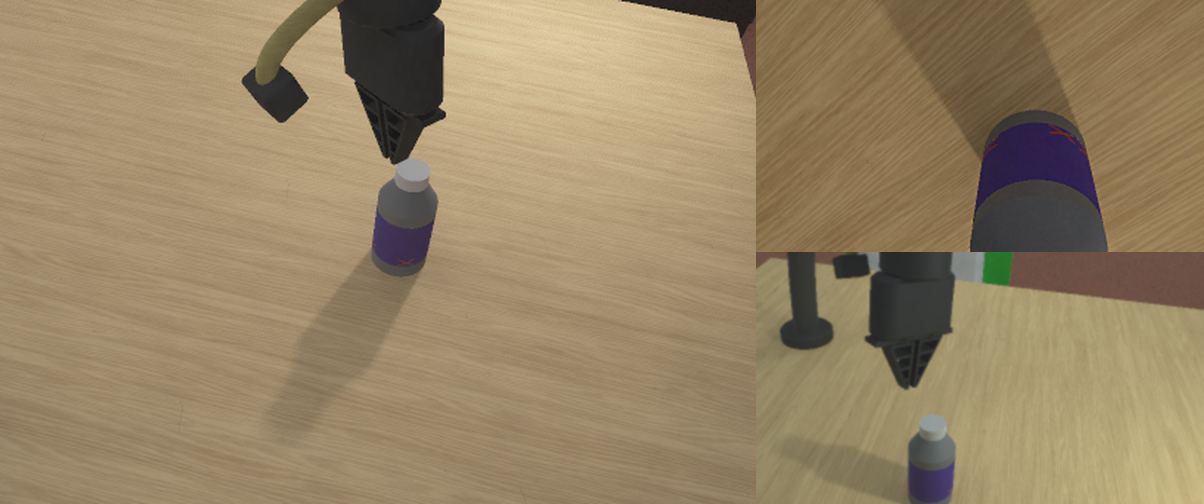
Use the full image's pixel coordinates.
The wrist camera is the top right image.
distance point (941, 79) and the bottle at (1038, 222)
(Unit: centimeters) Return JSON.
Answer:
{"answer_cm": 10.2}
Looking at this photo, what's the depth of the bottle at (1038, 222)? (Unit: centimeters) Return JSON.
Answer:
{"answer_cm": 18.1}
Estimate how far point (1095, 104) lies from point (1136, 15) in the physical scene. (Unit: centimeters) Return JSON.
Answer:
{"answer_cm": 4.6}
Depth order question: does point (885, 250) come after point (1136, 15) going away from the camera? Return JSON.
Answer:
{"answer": true}
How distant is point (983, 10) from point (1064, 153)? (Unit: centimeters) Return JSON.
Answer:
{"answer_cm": 7.7}
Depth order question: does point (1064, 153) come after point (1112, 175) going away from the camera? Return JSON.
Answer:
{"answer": false}
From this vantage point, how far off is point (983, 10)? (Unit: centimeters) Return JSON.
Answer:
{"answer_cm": 23.6}
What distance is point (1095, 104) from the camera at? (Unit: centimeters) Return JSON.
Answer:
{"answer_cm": 25.3}
